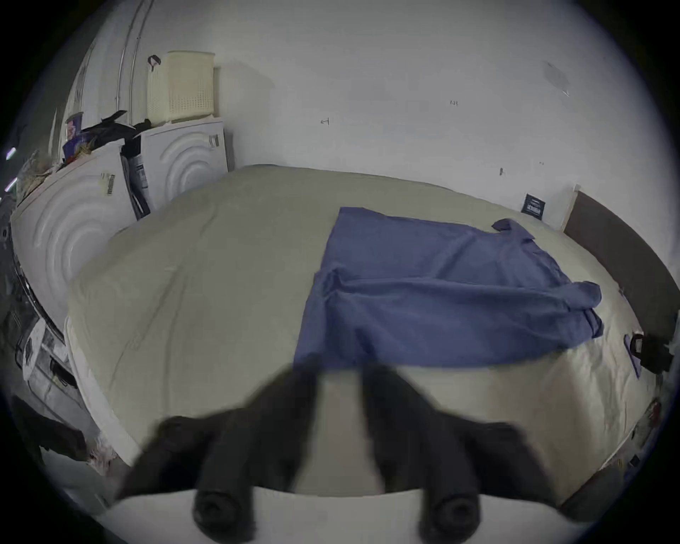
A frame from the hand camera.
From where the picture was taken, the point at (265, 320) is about 220 millimetres away.
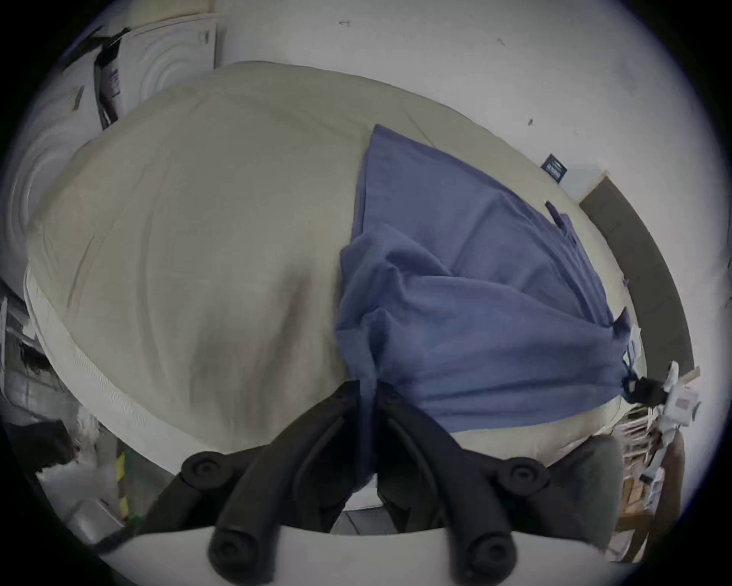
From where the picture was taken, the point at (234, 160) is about 167 millimetres away.
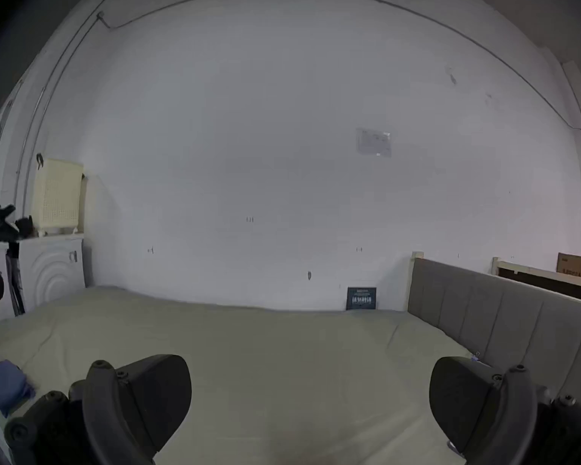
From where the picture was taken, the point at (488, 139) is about 1113 millimetres away.
